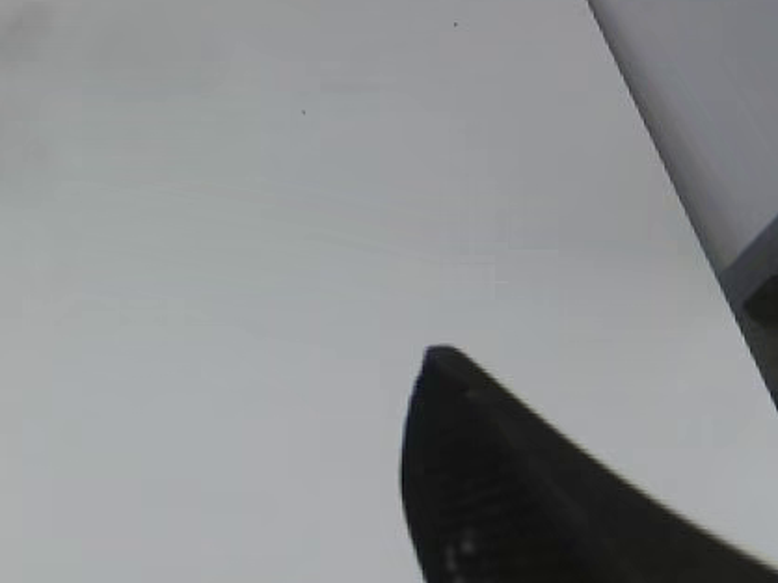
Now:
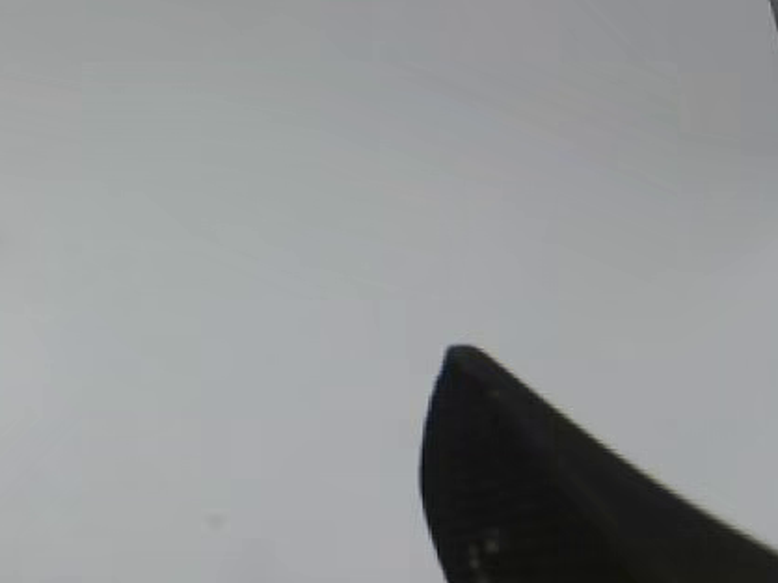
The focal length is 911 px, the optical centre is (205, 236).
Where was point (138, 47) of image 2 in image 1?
[98, 202]
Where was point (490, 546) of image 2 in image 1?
on the gripper
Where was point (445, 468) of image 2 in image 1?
on the gripper
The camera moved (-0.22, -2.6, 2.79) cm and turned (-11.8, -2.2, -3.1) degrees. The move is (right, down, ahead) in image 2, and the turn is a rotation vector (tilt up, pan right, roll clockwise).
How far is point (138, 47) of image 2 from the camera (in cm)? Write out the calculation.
Match in image 1: (98, 202)
Lens distortion: small
Without the rotation = (98, 202) rotated by (11.8, 2.2, 3.1) degrees = (138, 5)
Parallax in y = 5 − 47 = -42 px
Pixels from centre = 5 − 236 = -231 px
Depth = (focal length × move down − pixels from centre × move ahead) ÷ parallax = (911 × (-2.6) − (-231) × 2.79) ÷ (-42) = (-2368.6 − (-644.49)) ÷ (-42) = -1724.11 ÷ (-42) = 41.1 cm
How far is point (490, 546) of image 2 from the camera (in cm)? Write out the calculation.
Match in image 1: it moves with the camera, so can't triangulate
Depth by eye ≈ 10.2 cm
